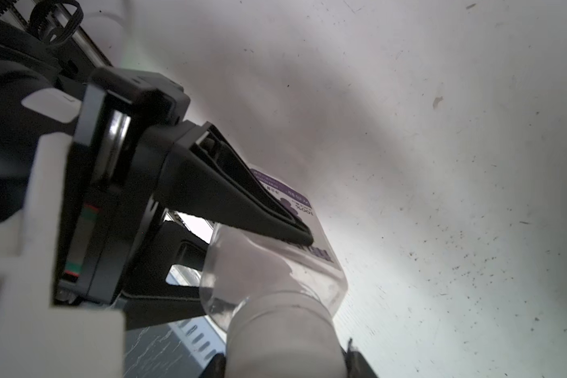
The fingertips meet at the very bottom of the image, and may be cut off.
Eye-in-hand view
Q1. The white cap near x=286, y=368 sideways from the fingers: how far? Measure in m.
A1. Left: 0.001 meters

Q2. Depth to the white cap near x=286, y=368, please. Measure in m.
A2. 0.080 meters

